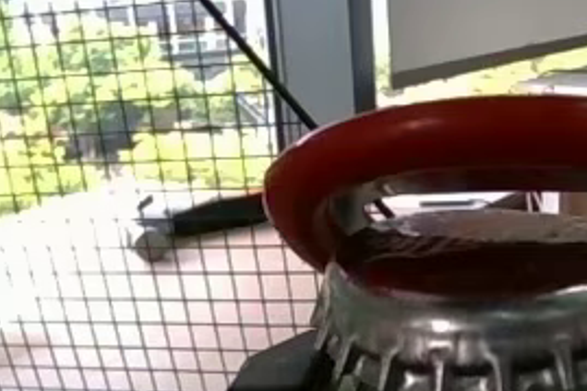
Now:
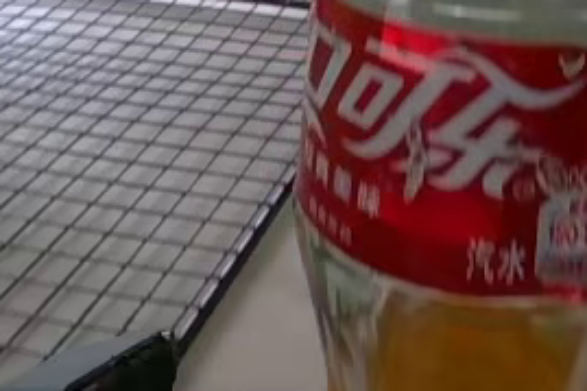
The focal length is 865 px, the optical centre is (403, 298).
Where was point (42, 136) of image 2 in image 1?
out of view
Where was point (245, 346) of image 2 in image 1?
out of view
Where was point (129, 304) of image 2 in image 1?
out of view
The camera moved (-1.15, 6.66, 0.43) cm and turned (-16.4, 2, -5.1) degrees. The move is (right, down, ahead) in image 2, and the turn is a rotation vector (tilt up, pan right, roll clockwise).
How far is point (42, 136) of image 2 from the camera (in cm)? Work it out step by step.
Match in image 1: out of view, so can't triangulate
Depth ≈ 28.2 cm
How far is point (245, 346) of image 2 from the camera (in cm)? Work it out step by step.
Match in image 1: out of view, so can't triangulate
Depth ≈ 20.2 cm
